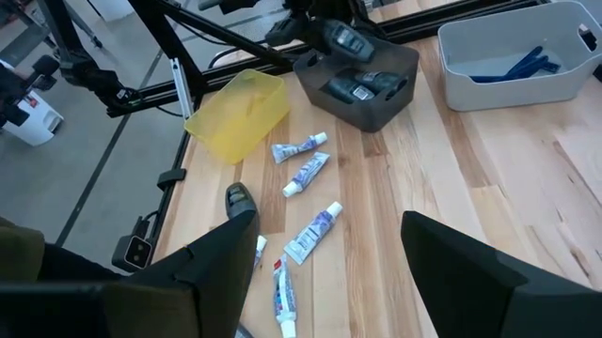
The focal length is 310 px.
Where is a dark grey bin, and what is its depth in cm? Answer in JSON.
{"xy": [369, 114], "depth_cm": 49.5}
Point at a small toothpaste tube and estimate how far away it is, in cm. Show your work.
Position in the image: (299, 247)
Edges: (292, 256), (340, 205)
Size in the image = sqrt((340 - 292)**2 + (256 - 205)**2) = 70 px
Physical size ~ 10.0 cm
Depth = focal length * physical size / size in the image = 310 * 10.0 / 70 = 44.3 cm
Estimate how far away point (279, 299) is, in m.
0.380
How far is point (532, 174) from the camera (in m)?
0.404
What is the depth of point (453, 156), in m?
0.454
